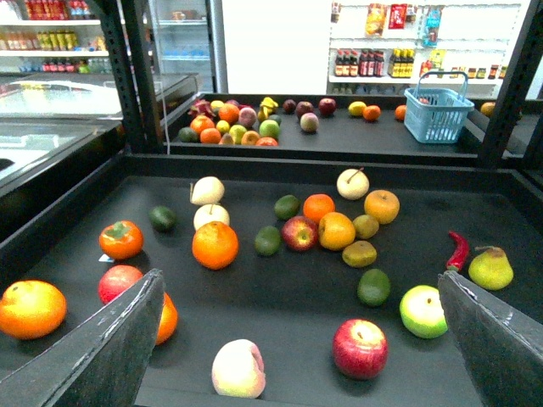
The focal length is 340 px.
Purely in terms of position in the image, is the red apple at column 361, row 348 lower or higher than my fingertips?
Lower.

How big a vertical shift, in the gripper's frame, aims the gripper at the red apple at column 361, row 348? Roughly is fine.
Down by 35 centimeters.

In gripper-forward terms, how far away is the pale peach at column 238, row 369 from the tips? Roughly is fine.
About 21 centimeters.

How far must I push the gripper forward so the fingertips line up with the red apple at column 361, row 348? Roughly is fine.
About 25 centimeters.

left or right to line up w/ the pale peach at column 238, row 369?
Left.

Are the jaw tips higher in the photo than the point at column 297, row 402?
Yep.

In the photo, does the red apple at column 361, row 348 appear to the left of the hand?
Nope.

